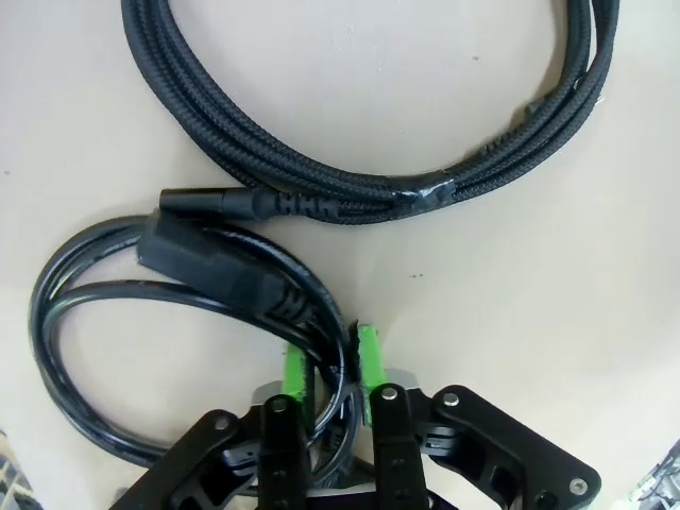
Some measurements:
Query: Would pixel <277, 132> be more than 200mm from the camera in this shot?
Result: No
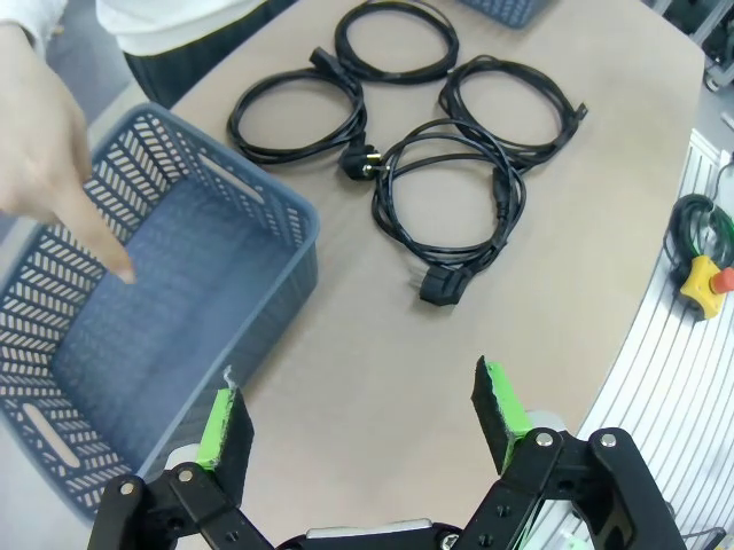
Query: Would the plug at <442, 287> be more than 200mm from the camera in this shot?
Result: Yes
